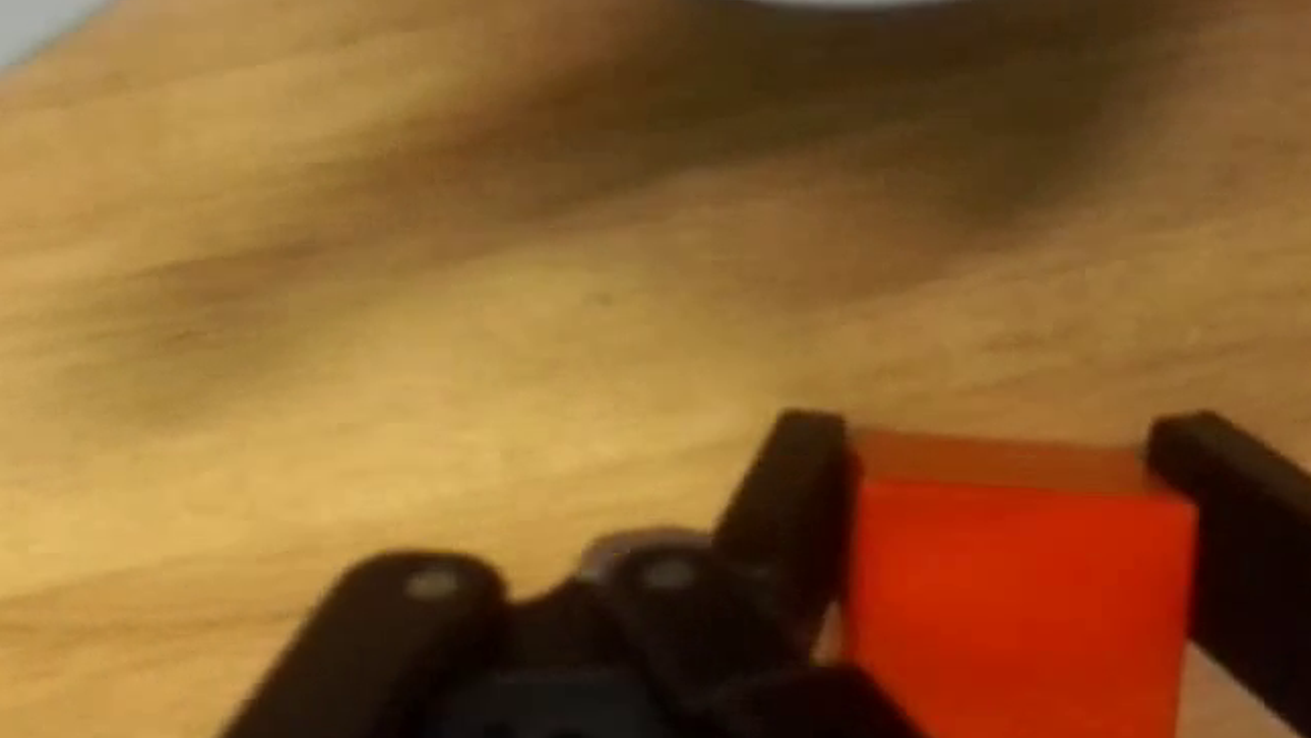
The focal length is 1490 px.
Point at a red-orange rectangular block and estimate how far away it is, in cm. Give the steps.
Location: (1023, 539)
Edges: (845, 614), (1186, 640)
Size in pixels = √((1186 − 845)² + (640 − 614)²) = 342 px
True size ≈ 3.3 cm
Distance = focal length × true size ÷ size in pixels = 1490 × 3.3 ÷ 342 = 14.4 cm
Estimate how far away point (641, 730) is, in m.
0.113
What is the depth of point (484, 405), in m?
0.171
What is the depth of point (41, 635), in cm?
17.7
